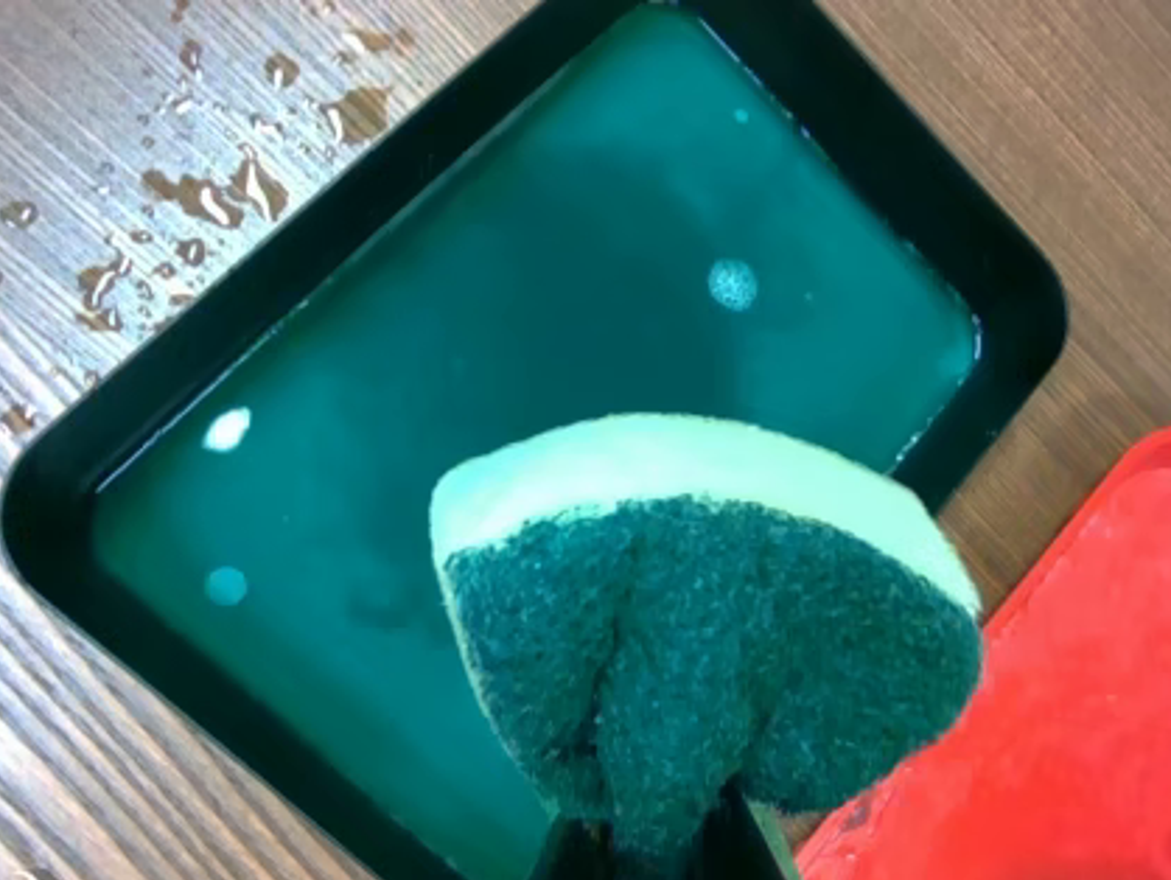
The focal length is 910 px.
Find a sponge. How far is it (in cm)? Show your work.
Pixel: (701, 631)
Opposite edges: (515, 762), (956, 554)
Size in the image = √((956 − 515)² + (762 − 554)²) = 488 px
Actual size ≈ 4.3 cm
Distance = focal length × actual size / size in the image = 910 × 4.3 / 488 = 8.0 cm
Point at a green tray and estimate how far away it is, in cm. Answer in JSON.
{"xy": [578, 312], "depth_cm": 28.9}
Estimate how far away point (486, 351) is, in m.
0.28
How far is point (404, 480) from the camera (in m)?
0.27
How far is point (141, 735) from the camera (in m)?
0.25
